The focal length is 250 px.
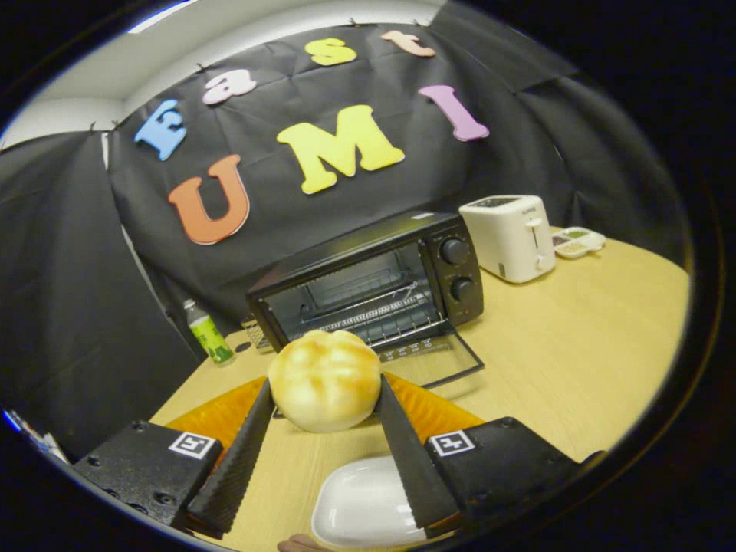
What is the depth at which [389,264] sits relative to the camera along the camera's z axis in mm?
542

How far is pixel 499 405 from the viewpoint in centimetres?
20.6

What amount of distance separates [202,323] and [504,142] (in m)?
1.17

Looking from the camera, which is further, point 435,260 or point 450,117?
point 450,117

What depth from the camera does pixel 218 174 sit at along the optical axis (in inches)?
27.28

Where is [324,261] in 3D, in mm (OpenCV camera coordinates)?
(-56, -23, 324)

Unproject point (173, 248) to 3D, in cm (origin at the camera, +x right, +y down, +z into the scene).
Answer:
(-68.0, -12.6, 69.3)

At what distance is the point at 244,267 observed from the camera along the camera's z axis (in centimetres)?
73.5

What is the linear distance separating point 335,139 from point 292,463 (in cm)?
92.0

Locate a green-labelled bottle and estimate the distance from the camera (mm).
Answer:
(209, 333), 483 mm

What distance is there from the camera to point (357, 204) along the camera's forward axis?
0.73m

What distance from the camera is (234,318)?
76.8 cm

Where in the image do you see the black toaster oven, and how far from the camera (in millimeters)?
(369, 287), 545 millimeters

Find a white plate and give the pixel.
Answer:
(363,506)

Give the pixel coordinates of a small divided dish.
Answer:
[577, 242]

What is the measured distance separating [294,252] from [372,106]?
66.9 centimetres

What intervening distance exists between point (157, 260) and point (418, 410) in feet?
3.25

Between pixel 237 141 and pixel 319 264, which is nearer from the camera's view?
pixel 319 264

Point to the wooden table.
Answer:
(565, 360)

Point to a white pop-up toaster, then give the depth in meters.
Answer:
[510,234], 0.384 meters

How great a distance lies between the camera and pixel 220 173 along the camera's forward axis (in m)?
0.69

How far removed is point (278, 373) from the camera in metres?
0.12
